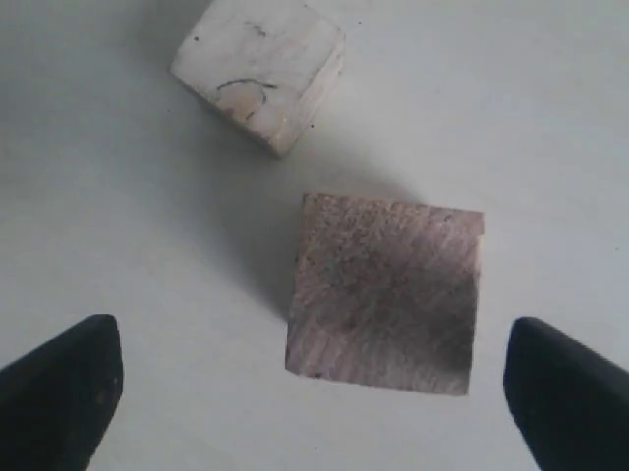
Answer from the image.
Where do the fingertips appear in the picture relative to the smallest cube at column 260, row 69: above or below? below
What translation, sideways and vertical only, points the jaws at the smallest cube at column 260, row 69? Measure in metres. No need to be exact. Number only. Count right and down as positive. (-0.02, -0.06)
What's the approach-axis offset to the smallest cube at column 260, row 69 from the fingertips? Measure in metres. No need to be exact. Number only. 0.05
